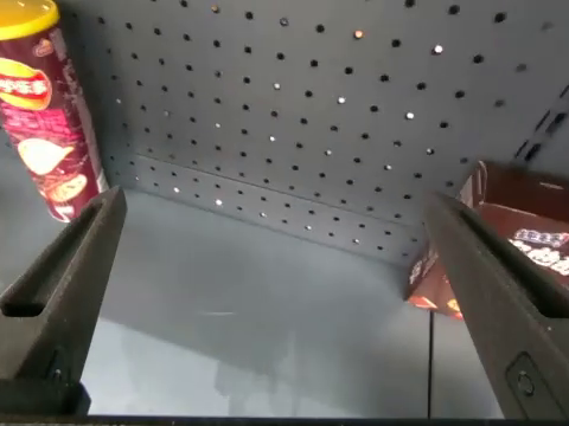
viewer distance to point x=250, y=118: 333 mm.
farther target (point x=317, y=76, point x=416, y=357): Point x=416, y=357.
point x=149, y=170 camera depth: 410 mm.
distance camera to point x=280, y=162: 357 mm.
